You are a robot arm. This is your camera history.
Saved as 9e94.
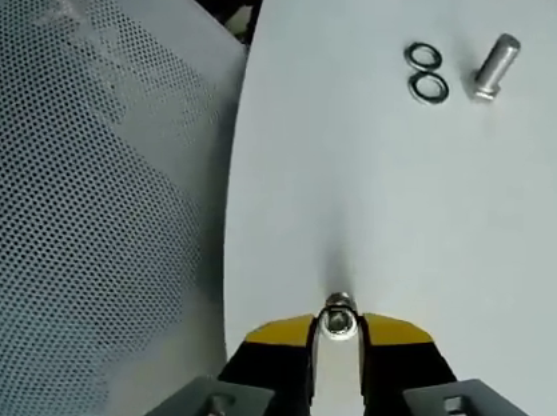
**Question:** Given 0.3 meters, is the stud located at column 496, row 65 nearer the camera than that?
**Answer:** Yes

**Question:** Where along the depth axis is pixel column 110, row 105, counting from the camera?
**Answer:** Approximately 0.150 meters

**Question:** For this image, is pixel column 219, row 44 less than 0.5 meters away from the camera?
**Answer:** Yes

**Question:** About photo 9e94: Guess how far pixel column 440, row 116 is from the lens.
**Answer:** Approximately 0.184 meters

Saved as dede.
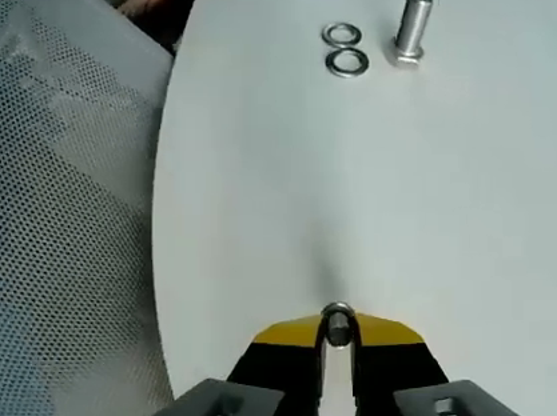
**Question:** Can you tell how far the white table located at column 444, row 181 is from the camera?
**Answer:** Approximately 0.162 meters

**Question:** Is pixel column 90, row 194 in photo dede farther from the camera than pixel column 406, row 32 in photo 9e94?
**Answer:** No

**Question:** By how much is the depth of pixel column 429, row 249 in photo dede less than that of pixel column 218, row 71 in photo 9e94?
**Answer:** 0.073 meters

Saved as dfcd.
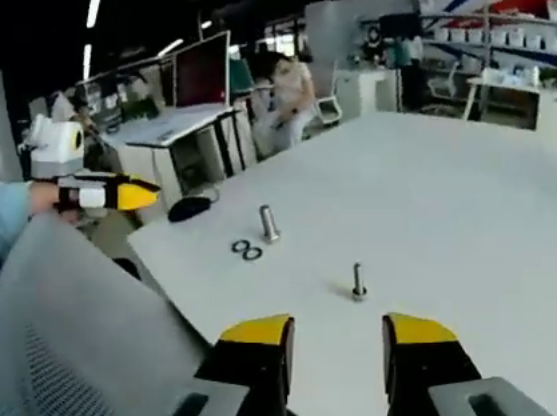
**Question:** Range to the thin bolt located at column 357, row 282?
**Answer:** Approximately 0.340 meters

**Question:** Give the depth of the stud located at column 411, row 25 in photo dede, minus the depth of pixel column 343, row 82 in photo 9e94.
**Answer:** -0.056 meters

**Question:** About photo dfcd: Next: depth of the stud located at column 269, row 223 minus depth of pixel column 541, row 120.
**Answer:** Approximately -1.222 meters

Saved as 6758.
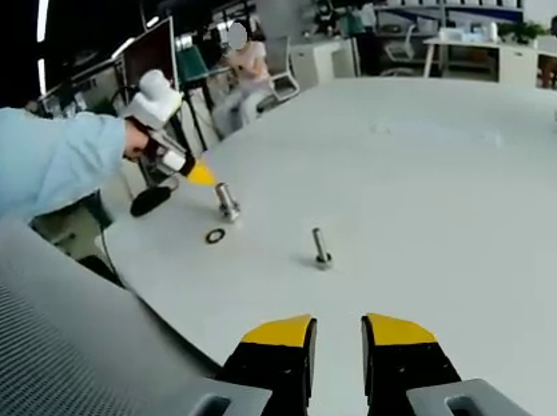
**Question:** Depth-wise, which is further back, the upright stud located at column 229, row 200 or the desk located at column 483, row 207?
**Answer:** The upright stud

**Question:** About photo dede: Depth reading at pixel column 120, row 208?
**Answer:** Approximately 0.200 meters

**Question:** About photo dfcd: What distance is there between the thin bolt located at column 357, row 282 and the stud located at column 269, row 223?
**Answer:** Approximately 0.196 meters

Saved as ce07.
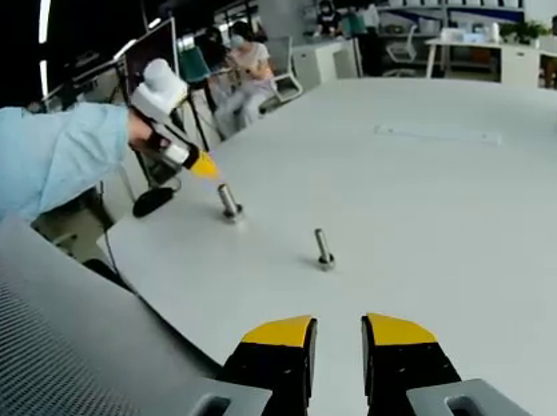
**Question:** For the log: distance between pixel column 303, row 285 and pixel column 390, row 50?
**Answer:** Approximately 4.551 meters

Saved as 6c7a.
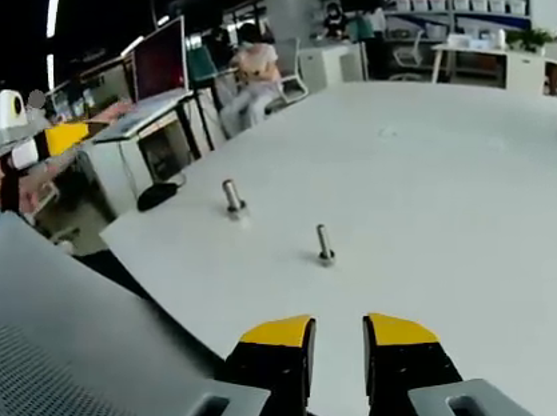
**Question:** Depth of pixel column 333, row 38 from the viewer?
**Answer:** Approximately 4.244 meters

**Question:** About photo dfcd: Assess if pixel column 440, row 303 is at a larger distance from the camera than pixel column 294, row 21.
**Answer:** No

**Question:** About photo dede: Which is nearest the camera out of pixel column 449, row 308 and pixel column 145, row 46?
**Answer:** Pixel column 449, row 308

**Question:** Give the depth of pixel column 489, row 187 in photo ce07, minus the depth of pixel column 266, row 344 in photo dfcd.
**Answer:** 0.268 meters

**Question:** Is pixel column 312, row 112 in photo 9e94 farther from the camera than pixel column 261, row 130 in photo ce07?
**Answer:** No

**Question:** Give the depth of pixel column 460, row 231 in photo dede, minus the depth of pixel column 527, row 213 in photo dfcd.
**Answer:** -0.228 meters

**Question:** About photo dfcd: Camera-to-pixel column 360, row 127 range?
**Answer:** Approximately 1.043 meters

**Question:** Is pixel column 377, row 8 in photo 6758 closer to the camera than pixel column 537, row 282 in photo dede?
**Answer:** No

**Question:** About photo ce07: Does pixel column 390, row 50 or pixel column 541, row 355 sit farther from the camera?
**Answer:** Pixel column 390, row 50

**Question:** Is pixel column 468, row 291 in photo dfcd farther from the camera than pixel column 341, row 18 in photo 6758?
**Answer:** No

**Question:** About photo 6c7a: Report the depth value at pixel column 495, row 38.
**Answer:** Approximately 1.931 meters

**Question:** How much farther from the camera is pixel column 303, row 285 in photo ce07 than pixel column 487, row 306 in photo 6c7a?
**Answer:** 0.108 meters

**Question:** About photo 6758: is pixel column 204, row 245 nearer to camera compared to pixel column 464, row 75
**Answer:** Yes

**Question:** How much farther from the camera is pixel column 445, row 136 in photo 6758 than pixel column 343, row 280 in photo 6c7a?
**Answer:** 0.205 meters

